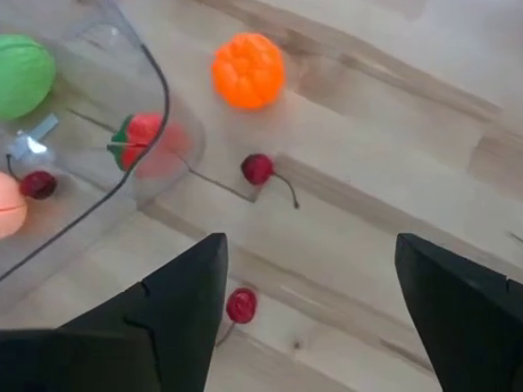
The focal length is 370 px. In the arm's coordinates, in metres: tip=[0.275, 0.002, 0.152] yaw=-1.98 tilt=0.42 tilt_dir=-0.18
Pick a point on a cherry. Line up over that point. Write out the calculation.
Cherry: pixel (258, 169)
Spot straight below the gripper: (325, 224)
Offset right in the image ≈ -0.047 m
Offset up in the image ≈ 0.038 m
Image right, in the arm's axes = (cos(yaw), sin(yaw)) = (cos(-1.98), sin(-1.98)) = (-0.398, -0.917)
Image up, in the arm's axes = (-sin(yaw), cos(yaw)) = (0.917, -0.398)
Move = offset right · image right + offset up · image up = -0.047 · (-0.398, -0.917) + 0.038 · (0.917, -0.398) = (0.054, 0.028) m
Goal = tip + move = (0.275, 0.002) + (0.054, 0.028) = (0.329, 0.030) m
Distance to move = √(0.054² + 0.028²) = 0.061 m
Already lined up (within 0.02 m)? 0.061 ≥ 0.02, so no
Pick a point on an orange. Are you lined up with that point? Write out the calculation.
Orange: pixel (249, 71)
Spot straight below the gripper: (325, 224)
Offset right in the image ≈ -0.050 m
Offset up in the image ≈ 0.103 m
Image right, in the arm's axes = (cos(yaw), sin(yaw)) = (cos(-1.98), sin(-1.98)) = (-0.398, -0.917)
Image up, in the arm's axes = (-sin(yaw), cos(yaw)) = (0.917, -0.398)
Move = offset right · image right + offset up · image up = -0.050 · (-0.398, -0.917) + 0.103 · (0.917, -0.398) = (0.114, 0.005) m
Goal = tip + move = (0.275, 0.002) + (0.114, 0.005) = (0.389, 0.007) m
Distance to move = √(0.114² + 0.005²) = 0.114 m
Lined up (within 0.02 m)? 0.114 ≥ 0.02, so no
